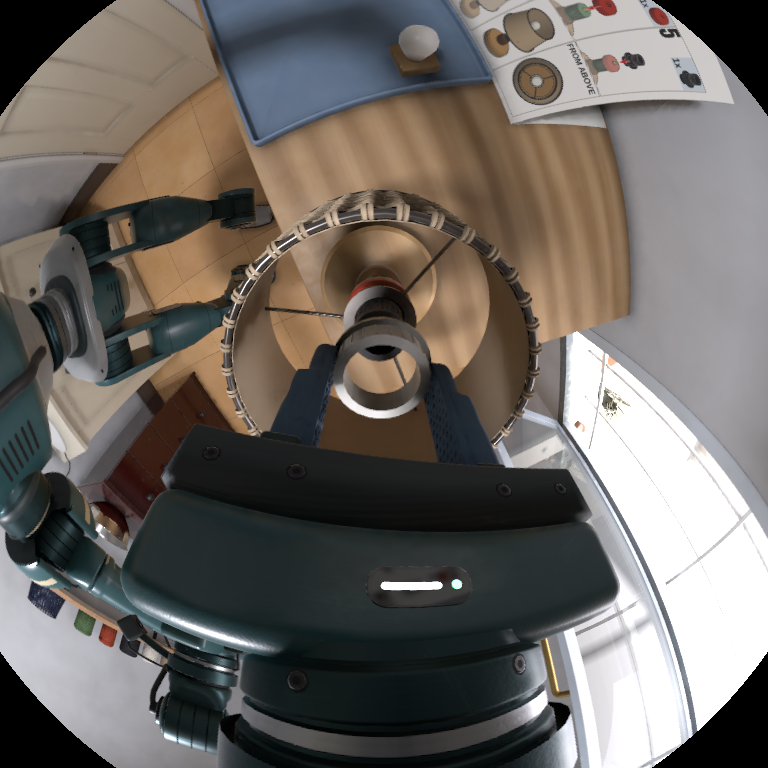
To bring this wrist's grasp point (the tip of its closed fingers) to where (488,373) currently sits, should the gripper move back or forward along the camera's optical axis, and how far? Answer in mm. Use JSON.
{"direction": "forward", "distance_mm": 56}

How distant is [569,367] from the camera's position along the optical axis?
73.8 cm

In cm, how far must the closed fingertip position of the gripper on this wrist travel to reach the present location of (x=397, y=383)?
30.6

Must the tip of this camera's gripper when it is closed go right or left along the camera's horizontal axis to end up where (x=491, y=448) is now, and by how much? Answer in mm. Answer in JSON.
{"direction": "right", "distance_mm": 41}

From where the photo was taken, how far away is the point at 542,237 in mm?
329

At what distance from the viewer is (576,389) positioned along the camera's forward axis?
82.0 centimetres

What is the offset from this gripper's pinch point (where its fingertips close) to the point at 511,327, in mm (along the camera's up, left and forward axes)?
(28, -81, 10)

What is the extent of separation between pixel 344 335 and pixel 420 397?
0.052 metres

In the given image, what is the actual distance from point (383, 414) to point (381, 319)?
0.052 meters

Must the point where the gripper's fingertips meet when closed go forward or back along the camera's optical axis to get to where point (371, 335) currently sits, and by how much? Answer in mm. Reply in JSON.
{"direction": "back", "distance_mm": 22}

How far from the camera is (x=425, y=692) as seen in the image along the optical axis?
0.019m

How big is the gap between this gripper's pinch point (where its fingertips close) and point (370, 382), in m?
0.304

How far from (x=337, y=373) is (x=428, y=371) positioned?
0.151 ft

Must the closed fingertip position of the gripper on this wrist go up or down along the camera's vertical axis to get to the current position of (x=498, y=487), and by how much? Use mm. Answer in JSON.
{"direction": "down", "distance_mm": 34}

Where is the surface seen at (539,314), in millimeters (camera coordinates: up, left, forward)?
(111, -248, 394)

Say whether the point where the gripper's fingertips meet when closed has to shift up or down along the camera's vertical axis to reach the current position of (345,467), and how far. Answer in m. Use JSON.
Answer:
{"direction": "down", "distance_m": 0.027}

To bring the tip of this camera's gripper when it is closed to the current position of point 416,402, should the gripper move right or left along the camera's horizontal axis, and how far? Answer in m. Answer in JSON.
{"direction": "right", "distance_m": 0.019}

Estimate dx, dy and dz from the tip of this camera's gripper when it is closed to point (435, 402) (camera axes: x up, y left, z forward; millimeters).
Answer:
(-17, -26, -20)

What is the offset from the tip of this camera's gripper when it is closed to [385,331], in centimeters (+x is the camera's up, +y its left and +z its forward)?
(1.7, -0.2, -1.9)

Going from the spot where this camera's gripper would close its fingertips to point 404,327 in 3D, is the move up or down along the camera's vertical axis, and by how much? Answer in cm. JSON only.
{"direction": "up", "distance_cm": 2.1}
